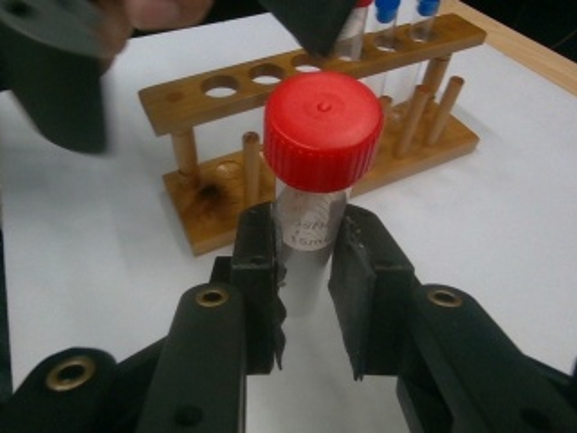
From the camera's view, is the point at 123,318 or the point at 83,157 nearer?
the point at 123,318

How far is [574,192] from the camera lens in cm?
30.4

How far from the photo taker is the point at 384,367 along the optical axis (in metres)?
0.083

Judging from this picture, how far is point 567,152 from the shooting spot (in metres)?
0.333

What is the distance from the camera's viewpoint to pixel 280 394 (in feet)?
0.654

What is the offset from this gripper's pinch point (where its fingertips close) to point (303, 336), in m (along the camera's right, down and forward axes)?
(0.006, 0.061, 0.108)

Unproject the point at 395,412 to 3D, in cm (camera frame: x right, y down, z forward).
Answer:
(5.3, 9.7, 19.8)

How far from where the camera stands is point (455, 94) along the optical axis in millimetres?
270

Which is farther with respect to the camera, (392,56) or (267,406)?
(392,56)

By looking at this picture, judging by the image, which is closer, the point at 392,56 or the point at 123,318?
the point at 123,318

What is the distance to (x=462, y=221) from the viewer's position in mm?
281

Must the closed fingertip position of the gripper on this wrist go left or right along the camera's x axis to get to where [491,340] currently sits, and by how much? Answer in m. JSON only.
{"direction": "right", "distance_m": 0.028}

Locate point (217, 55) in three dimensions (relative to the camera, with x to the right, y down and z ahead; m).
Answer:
(-0.076, -0.172, 0.412)

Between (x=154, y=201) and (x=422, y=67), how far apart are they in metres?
0.302

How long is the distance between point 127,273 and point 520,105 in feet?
1.215

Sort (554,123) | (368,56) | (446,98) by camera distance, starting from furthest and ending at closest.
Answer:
(554,123)
(446,98)
(368,56)

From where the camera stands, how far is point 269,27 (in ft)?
1.493

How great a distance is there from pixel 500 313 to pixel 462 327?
0.665 feet

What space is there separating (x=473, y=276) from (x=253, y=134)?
6.40 inches

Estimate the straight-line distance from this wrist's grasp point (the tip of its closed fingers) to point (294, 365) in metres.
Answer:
0.121

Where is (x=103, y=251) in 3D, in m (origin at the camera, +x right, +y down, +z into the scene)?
(-0.121, 0.023, 0.249)

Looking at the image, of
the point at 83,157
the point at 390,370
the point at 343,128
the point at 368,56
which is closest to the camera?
the point at 343,128

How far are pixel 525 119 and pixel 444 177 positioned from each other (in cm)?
11.9

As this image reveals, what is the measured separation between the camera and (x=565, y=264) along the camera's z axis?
261 millimetres

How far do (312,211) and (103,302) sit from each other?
198 mm

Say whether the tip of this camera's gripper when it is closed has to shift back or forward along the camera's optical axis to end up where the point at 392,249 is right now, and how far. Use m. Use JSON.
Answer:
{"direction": "back", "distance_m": 0.035}

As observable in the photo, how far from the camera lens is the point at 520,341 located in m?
0.226
